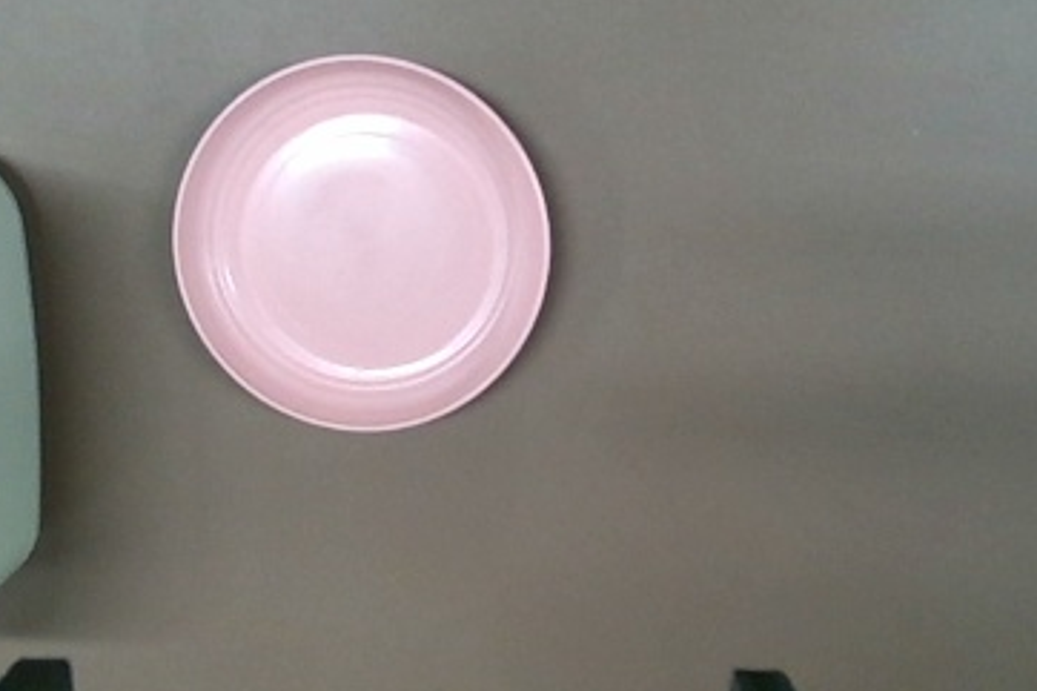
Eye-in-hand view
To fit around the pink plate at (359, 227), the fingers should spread 198 millimetres.
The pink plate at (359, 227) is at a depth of 601 millimetres.
